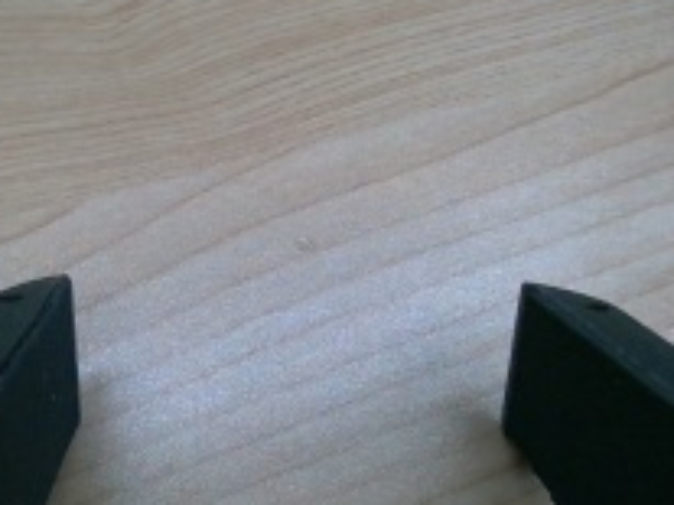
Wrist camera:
<question>In terms of distance to the camera, which is greater: the spot at column 73, row 171 or the spot at column 310, row 30?</question>
<answer>The spot at column 310, row 30</answer>
<question>Depth to the spot at column 170, row 421, please. Report lengths in centimetres. Round it.</question>
<answer>10 cm</answer>
<question>Find the distance between the spot at column 613, row 470 and the camera. Report lengths in centimetres. Round it.</question>
<answer>8 cm</answer>
